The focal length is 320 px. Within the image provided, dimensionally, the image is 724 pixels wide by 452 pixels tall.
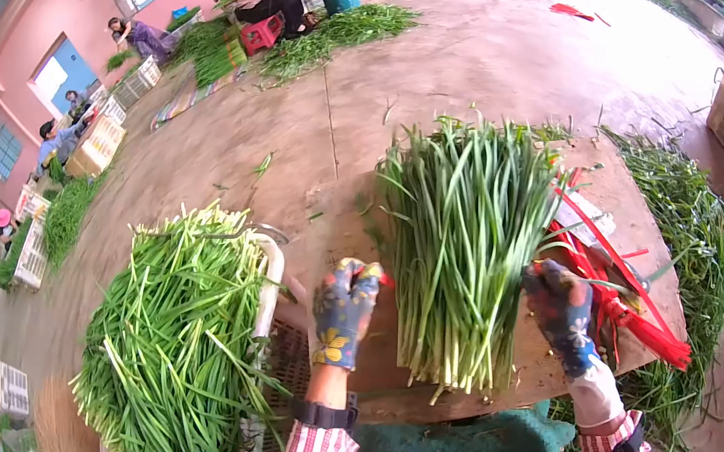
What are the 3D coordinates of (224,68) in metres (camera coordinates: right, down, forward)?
(-0.940, -1.084, 1.794)

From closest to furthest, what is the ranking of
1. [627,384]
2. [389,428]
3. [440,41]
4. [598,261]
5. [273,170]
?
[389,428] < [598,261] < [627,384] < [273,170] < [440,41]

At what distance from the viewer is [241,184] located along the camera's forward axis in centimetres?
119.8

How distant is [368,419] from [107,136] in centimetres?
265.4

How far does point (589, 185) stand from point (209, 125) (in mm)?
1761

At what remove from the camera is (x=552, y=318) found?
0.27 m

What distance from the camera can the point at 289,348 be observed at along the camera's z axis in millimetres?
570

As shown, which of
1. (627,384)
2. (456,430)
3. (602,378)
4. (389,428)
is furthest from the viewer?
(627,384)

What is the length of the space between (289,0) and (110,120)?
1.65m

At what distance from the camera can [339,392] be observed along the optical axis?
11.42 inches

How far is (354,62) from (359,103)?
39.5cm

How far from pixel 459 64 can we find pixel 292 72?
36.05 inches

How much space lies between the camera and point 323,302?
1.085 feet

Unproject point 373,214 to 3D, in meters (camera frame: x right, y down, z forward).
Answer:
(0.019, -0.020, 0.521)

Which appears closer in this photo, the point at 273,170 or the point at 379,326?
the point at 379,326

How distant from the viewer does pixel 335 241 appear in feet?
1.69

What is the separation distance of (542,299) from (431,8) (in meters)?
2.24

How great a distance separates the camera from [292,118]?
1.34 metres

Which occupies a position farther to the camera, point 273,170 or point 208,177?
point 208,177

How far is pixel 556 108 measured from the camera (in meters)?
1.03

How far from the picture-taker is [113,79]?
7.142 feet

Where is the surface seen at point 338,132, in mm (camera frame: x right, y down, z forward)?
(-96, -378, 1225)
